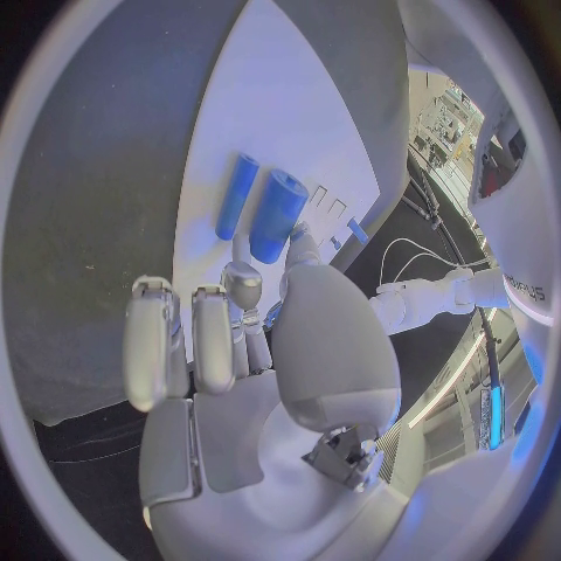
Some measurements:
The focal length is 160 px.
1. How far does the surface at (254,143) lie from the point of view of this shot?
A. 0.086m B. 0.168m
A
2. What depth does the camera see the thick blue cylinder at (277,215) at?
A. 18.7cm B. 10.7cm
B
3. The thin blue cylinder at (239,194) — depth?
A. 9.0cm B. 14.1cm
A
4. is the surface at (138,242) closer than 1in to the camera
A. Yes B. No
B
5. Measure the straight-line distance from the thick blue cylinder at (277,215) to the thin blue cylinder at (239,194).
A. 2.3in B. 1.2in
B
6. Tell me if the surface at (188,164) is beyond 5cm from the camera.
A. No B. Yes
B
